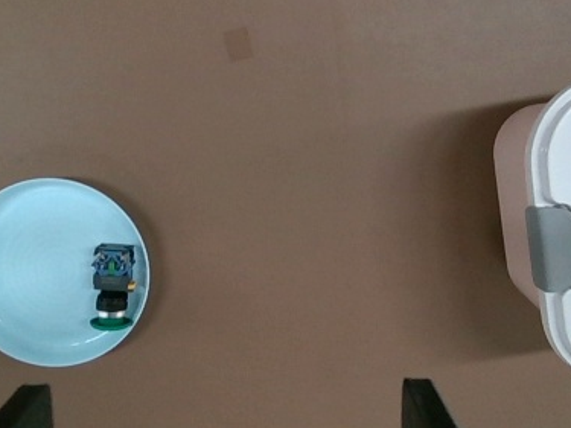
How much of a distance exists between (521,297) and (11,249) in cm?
50.8

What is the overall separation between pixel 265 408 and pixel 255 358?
0.055 m

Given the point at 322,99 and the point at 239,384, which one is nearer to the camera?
the point at 322,99

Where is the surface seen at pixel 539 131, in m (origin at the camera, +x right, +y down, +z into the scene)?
(0.185, -0.060, 0.431)

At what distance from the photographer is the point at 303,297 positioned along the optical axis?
595 mm

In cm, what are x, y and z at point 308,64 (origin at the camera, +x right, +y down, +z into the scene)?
(2.1, -14.2, 55.4)

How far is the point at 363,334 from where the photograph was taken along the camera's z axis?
0.605 m

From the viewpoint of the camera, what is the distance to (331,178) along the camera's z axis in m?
0.575

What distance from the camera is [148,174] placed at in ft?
1.853

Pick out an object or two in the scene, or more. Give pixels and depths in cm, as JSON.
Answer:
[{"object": "blue-teal switch", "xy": [113, 284], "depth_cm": 55.2}, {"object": "light blue plate", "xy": [19, 253], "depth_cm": 56.9}]

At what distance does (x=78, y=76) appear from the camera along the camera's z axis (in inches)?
21.42

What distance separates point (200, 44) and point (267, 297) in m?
0.254

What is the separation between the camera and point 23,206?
1.840ft

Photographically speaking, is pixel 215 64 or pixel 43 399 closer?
pixel 43 399

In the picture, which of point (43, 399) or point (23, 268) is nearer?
point (43, 399)

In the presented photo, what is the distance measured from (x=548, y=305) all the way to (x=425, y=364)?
19.2 cm

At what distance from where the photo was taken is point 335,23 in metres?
0.549

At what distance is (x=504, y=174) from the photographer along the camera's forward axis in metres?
0.532
